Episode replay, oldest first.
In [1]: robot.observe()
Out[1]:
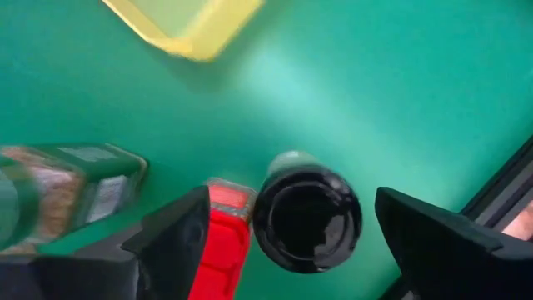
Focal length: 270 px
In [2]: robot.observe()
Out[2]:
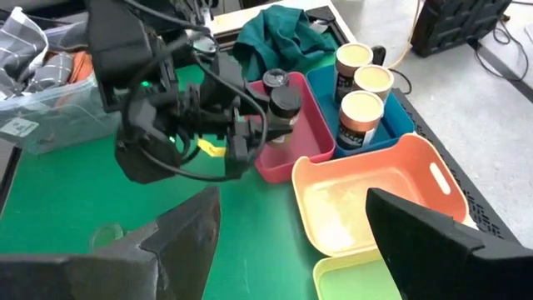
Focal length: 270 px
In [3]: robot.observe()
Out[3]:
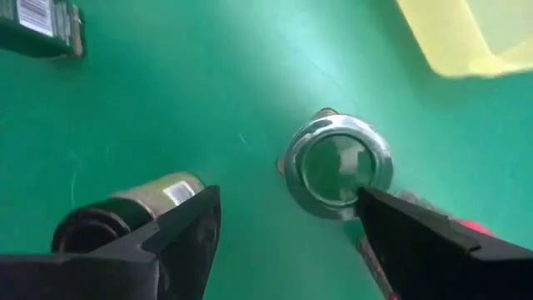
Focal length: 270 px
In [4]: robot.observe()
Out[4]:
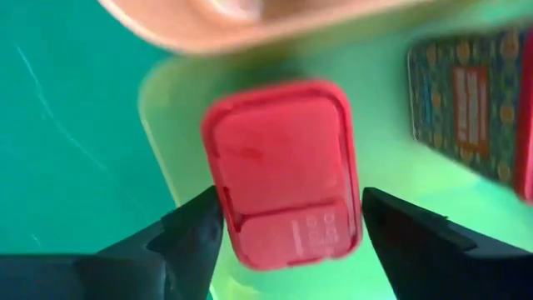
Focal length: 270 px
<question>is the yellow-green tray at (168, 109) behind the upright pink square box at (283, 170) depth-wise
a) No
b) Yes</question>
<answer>b</answer>
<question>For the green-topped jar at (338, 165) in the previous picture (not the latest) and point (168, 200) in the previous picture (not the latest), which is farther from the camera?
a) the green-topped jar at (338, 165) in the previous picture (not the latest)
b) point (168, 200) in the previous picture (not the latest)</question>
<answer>b</answer>
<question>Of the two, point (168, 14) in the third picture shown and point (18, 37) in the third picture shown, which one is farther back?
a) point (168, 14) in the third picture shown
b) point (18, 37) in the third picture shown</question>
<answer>a</answer>
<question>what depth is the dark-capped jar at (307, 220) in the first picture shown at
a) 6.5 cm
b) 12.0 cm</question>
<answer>b</answer>
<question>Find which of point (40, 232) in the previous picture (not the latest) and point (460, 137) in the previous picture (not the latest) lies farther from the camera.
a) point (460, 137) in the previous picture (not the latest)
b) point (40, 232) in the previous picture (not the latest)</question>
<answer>b</answer>
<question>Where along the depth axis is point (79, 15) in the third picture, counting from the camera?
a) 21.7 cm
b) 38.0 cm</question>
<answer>a</answer>
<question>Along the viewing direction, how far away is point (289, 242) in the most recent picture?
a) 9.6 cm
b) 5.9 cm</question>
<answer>a</answer>
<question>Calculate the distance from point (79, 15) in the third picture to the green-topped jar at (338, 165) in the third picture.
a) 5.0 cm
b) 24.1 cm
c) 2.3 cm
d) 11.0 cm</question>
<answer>b</answer>
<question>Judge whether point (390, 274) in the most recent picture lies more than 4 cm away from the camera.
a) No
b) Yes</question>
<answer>b</answer>
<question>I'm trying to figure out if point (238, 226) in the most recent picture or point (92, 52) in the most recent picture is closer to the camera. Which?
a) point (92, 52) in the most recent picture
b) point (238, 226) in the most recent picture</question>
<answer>b</answer>
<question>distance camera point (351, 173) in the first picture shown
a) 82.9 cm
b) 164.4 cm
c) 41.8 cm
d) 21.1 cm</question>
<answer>d</answer>
